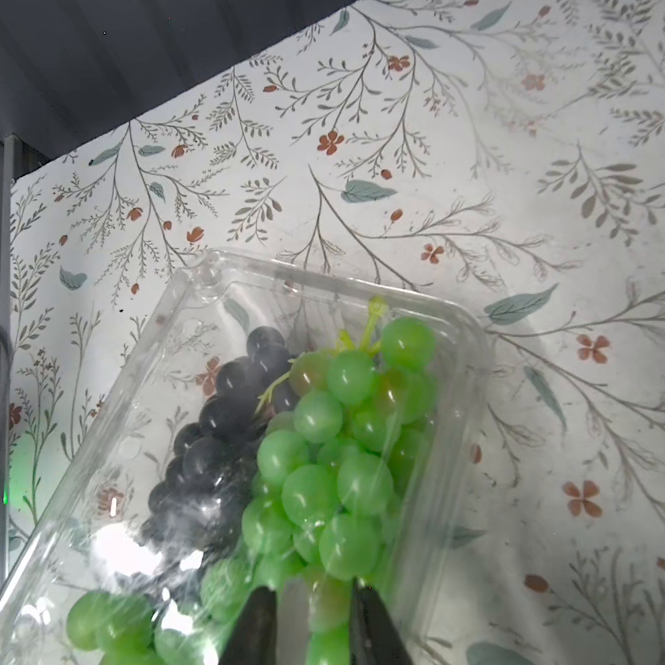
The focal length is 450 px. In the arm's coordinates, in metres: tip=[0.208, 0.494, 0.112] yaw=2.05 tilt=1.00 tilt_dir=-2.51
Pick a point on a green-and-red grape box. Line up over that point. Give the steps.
Green-and-red grape box: pixel (272, 459)
Spot straight below the gripper: (376, 621)
Offset right in the picture: about -0.026 m
Offset up in the picture: about 0.045 m
Picture right, in the arm's axes = (cos(yaw), sin(yaw)) = (cos(2.05), sin(2.05)) = (-0.461, 0.887)
Picture up, in the arm's axes = (-sin(yaw), cos(yaw)) = (-0.887, -0.461)
Move = offset right * picture right + offset up * picture up = -0.026 * (-0.461, 0.887) + 0.045 * (-0.887, -0.461) = (-0.028, -0.044) m
New position = tip + move = (0.208, 0.494) + (-0.028, -0.044) = (0.180, 0.450) m
Length of the move = sqrt((-0.028)^2 + (-0.044)^2) = 0.052 m
Lined up to begin with (within 0.02 m)? 0.052 >= 0.02, so no
